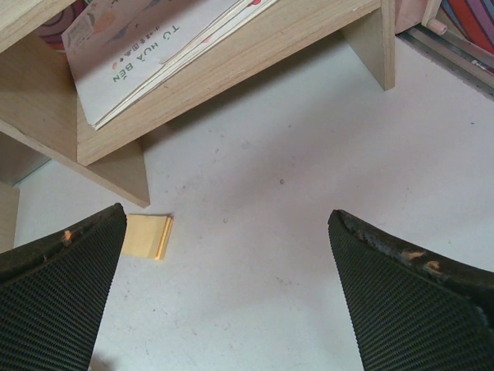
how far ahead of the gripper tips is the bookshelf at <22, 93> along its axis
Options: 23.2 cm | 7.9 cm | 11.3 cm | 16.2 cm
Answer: 16.2 cm
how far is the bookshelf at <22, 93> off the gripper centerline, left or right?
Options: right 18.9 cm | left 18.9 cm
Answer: left 18.9 cm
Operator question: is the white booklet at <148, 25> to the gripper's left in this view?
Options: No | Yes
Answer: Yes
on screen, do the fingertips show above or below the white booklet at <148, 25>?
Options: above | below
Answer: below
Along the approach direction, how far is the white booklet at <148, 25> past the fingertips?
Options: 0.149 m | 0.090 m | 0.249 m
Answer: 0.249 m
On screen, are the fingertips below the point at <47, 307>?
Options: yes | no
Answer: no
